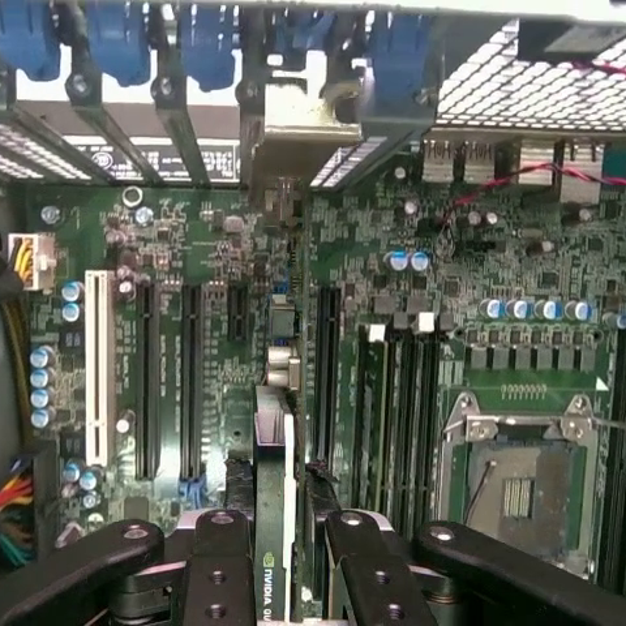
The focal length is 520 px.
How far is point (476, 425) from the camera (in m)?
0.24
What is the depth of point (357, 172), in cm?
18.8
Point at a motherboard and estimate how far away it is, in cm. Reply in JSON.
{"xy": [230, 262], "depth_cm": 23.3}
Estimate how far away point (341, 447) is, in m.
0.24
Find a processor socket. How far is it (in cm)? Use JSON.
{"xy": [515, 488], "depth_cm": 24.4}
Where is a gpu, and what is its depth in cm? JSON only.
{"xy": [275, 496], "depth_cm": 13.2}
